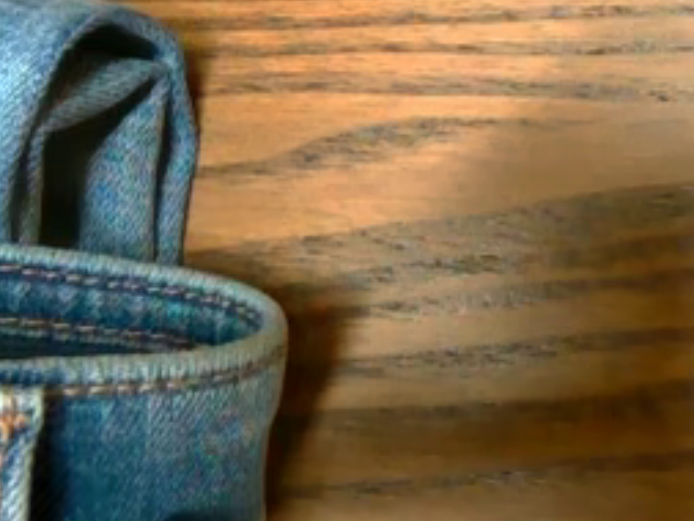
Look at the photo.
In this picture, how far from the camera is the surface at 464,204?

Around 11.8 cm

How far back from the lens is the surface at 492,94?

Around 11.6 cm

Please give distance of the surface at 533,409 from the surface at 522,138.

Around 3.6 cm

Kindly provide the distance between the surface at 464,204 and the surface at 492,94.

Around 1.5 cm

